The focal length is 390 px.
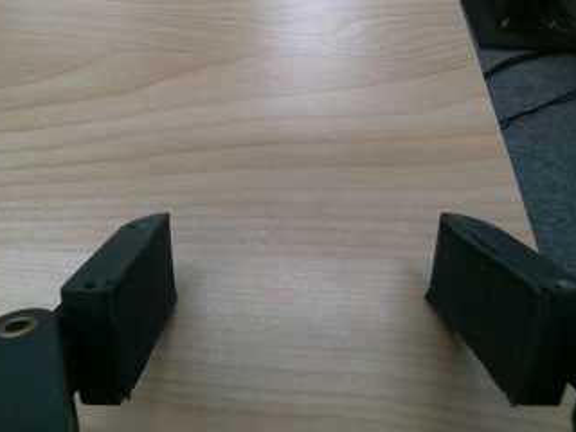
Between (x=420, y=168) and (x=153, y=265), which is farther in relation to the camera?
(x=420, y=168)

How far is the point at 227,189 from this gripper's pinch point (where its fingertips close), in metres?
0.028

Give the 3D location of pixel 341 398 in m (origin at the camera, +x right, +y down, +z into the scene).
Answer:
(0.012, 0.043, 0.093)

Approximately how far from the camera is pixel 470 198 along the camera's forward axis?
122mm

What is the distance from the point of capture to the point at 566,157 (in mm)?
1049

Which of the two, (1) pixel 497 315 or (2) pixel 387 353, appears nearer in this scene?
(1) pixel 497 315

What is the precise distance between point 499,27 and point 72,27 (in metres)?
1.450

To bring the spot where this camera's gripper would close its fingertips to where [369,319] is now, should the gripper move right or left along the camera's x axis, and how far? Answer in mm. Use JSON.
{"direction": "right", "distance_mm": 17}

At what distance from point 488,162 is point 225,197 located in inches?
3.35

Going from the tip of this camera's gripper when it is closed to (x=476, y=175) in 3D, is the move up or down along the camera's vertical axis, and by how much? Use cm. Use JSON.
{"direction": "up", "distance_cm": 1.9}

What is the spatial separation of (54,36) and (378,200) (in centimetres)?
14.4

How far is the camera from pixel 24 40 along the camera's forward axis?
152 millimetres

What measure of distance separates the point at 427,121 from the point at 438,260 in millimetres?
67

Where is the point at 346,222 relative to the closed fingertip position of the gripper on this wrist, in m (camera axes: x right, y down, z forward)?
(0.013, -0.005, 0.004)

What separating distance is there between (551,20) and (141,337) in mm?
1647

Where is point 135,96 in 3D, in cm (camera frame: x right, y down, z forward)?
(-5.5, -4.3, 13.9)

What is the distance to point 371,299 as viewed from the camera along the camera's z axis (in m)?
0.105

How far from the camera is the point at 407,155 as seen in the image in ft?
0.424

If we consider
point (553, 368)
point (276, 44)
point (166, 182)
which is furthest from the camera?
point (276, 44)

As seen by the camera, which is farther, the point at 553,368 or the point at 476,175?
the point at 476,175

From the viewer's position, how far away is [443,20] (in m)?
0.165

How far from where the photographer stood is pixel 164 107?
0.136 m

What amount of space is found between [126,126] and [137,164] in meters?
0.017

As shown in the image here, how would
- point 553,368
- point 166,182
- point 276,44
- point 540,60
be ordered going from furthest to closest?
point 540,60 > point 276,44 > point 166,182 > point 553,368

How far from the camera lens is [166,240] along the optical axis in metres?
0.086

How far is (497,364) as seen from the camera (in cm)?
7.1

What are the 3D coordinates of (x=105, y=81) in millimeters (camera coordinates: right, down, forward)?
(-68, -50, 142)
